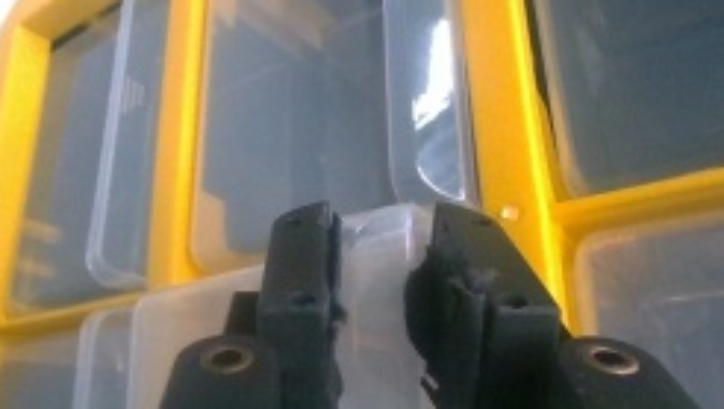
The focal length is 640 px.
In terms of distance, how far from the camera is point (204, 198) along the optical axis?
171 millimetres

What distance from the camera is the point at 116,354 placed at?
16.0cm

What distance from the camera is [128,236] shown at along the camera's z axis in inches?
6.87

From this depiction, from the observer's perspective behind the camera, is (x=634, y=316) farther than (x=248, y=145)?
No

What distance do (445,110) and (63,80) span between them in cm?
17.2

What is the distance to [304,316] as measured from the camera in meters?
0.077

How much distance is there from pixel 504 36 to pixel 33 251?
17.1 centimetres

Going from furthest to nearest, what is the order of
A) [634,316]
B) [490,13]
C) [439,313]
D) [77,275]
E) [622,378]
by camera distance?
[77,275] > [490,13] > [634,316] > [439,313] > [622,378]

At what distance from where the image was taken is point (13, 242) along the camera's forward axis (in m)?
0.220

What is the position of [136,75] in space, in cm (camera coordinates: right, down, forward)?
(-7.0, -4.0, 19.5)

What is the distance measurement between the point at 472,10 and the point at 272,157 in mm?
61

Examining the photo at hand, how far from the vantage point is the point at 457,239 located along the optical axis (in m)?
0.090

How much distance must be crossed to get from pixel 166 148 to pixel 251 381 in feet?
0.411

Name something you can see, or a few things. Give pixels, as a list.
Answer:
- clear drawer (372,360)

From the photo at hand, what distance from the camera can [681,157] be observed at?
11.7cm

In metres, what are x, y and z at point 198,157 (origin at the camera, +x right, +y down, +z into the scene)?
(-0.046, -0.013, 0.177)

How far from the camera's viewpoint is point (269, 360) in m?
0.070

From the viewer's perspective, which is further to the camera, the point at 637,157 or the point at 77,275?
the point at 77,275
